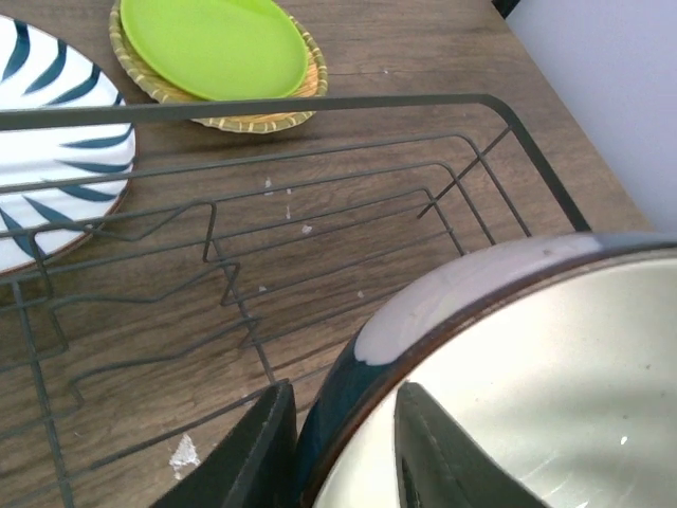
### Which border of the image, left or right, is farther from the lime-green plate seen at x=213, y=43?
right

### Which way, left or right, should the striped white plate seen at x=53, y=139 be pushed, as seen from the camera, to bring it to the middle of the picture?
right

